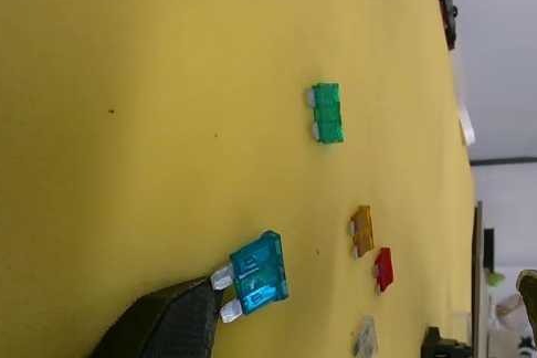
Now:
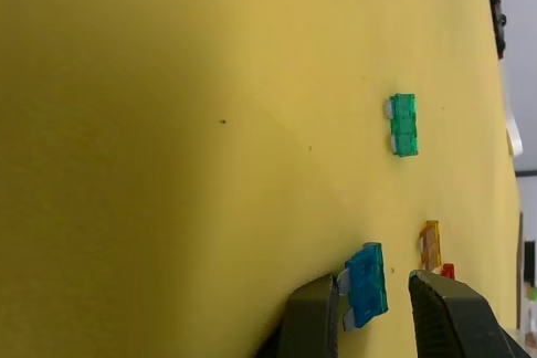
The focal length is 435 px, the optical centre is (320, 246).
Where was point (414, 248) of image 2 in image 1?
[345, 231]
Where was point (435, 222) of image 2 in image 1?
[367, 207]
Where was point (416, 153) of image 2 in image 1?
[341, 140]
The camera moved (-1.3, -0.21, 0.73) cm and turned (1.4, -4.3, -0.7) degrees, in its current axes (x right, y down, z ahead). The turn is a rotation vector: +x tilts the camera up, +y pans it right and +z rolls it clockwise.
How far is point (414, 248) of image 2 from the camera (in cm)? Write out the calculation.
Match in image 1: (345, 231)
Lens distortion: small
Corrected for the turn = (345, 231) rotated by (-1.4, 4.3, 0.7) degrees = (378, 242)
Disparity in x = 378 - 414 = -36 px
Pixels from centre = 378 - 320 = 58 px
Depth = (focal length * move right - pixels from centre * move ahead) / disparity = (435 * (-1.3) - 58 * 0.73) / (-36) = (-565.5 - 42.34) / (-36) = -607.84 / (-36) = 16.9 cm
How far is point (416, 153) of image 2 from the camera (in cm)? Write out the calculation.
Match in image 1: (341, 140)
Lens distortion: small
Corrected for the turn = (341, 140) rotated by (-1.4, 4.3, 0.7) degrees = (375, 151)
Disparity in x = 375 - 416 = -41 px
Pixels from centre = 375 - 320 = 55 px
Depth = (focal length * move right - pixels from centre * move ahead) / disparity = (435 * (-1.3) - 55 * 0.73) / (-41) = (-565.5 - 40.15) / (-41) = -605.65 / (-41) = 14.8 cm
